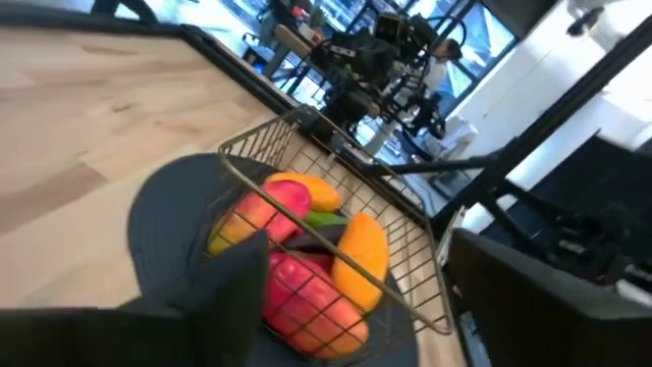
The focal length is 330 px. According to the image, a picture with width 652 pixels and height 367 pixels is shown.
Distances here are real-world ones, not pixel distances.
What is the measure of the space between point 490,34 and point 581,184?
7.572 ft

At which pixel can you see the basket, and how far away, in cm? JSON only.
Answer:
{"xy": [306, 204], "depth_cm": 35.6}

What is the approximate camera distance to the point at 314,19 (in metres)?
2.146

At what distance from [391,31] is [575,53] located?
4269 mm

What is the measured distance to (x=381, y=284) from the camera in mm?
253

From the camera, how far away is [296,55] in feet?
6.283

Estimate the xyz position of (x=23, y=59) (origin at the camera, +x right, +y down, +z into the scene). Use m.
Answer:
(-0.333, -0.139, 0.356)

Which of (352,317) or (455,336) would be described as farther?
(455,336)

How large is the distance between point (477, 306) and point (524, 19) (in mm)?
4757

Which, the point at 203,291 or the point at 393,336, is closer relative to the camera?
the point at 203,291

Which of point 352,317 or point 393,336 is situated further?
point 393,336

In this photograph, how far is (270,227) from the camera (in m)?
0.315

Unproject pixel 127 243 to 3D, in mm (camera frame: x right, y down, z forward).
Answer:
(-171, 48, 277)

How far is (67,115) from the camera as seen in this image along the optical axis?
13.30 inches

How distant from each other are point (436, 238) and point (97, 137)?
2.254 feet

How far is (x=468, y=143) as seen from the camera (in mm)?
3433

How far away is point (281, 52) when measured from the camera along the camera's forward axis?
1973 mm

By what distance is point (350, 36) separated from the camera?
1.993ft
